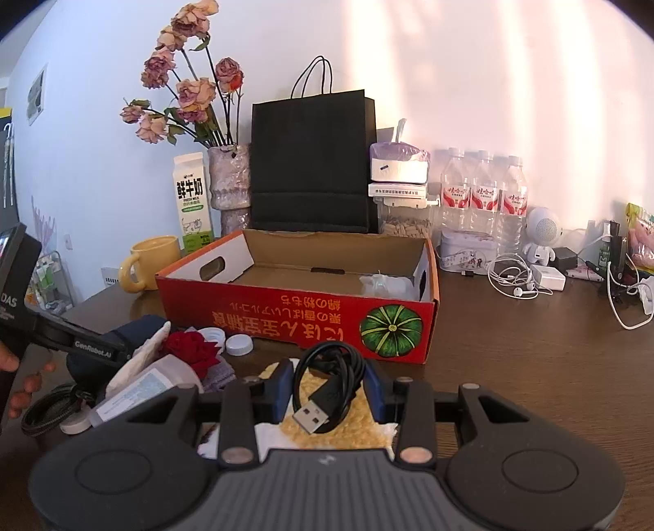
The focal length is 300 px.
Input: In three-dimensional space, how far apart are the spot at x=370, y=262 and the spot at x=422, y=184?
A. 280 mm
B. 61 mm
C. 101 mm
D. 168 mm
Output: D
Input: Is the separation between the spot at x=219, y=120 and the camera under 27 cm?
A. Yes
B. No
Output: B
